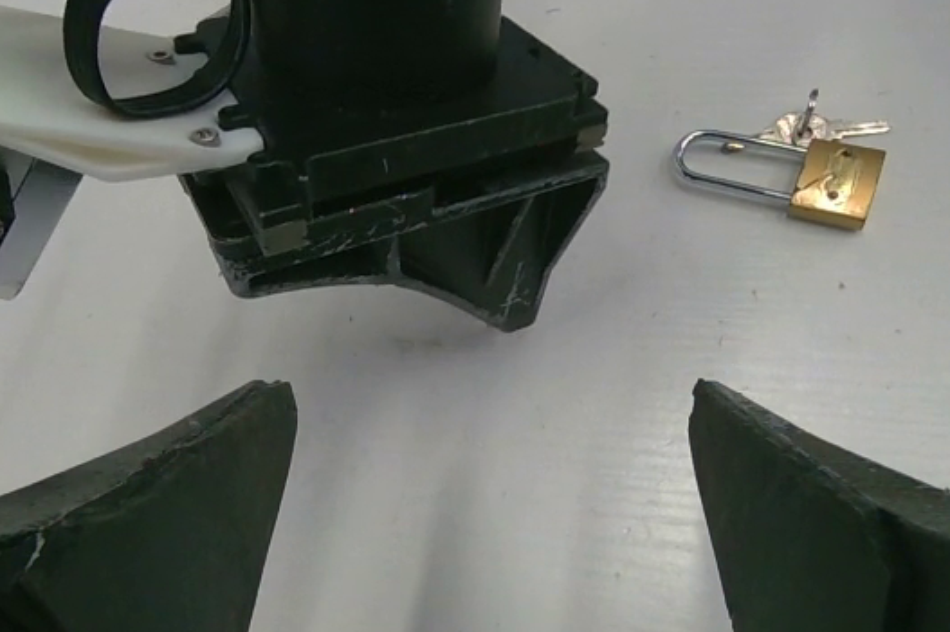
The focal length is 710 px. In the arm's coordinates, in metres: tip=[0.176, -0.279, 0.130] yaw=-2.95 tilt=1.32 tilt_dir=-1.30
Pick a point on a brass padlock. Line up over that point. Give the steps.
Brass padlock: pixel (837, 184)
Going straight down, the gripper lands at: (579, 493)
Error right in the image ~ 0.099 m
Error up in the image ~ 0.102 m
Image right, in the arm's axes = (cos(yaw), sin(yaw)) = (cos(-2.95), sin(-2.95)) = (-0.982, -0.190)
Image up, in the arm's axes = (-sin(yaw), cos(yaw)) = (0.190, -0.982)
Move = error right * image right + error up * image up = 0.099 * (-0.982, -0.190) + 0.102 * (0.190, -0.982) = (-0.078, -0.119) m
New position = tip + move = (0.176, -0.279) + (-0.078, -0.119) = (0.098, -0.398) m
Distance to move = sqrt((-0.078)**2 + (-0.119)**2) = 0.142 m
Lined up before the move (within 0.02 m)? 0.142 >= 0.02, so no
